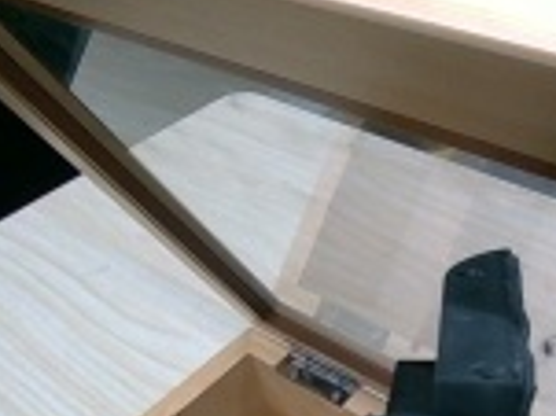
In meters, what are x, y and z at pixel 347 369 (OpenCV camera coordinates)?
(0.029, 0.067, 0.332)

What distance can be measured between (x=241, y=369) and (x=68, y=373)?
16.4 cm

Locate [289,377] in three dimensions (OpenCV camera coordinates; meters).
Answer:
(0.005, 0.071, 0.338)

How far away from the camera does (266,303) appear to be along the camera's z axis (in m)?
0.333

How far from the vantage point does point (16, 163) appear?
4.425 feet

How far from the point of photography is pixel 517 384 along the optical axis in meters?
0.073

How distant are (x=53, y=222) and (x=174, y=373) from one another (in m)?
0.190

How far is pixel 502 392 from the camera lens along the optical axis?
0.241 ft

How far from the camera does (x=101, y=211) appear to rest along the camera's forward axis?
60.4 centimetres

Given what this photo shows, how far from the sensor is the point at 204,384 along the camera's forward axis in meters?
0.342

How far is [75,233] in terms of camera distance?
1.940ft

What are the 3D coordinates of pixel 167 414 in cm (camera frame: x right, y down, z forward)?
(-4.2, 8.3, 33.4)

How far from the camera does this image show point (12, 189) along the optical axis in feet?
4.469

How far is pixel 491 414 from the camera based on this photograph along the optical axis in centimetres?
7.4
